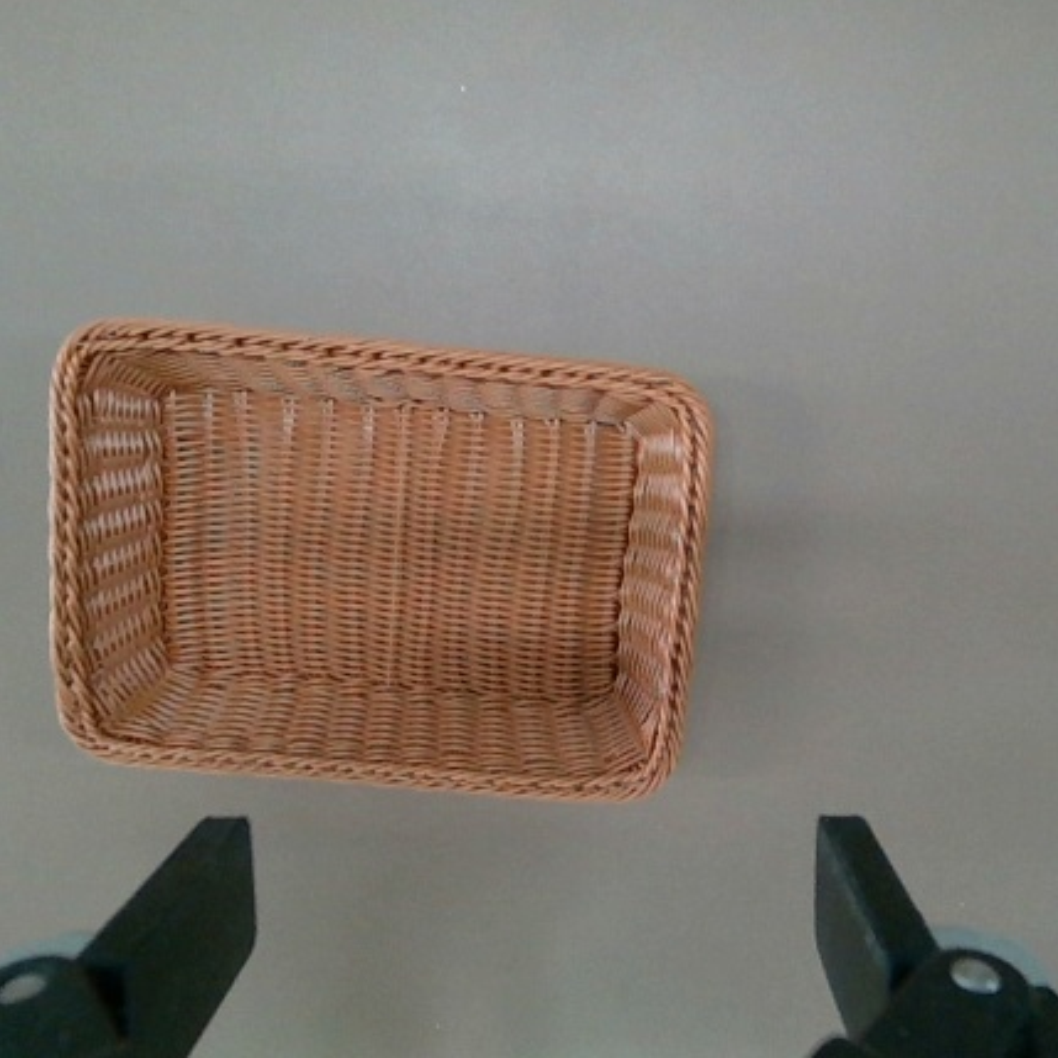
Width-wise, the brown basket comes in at 23.8 cm.
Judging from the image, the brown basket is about 34.0 cm long.
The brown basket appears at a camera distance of 56.5 cm.
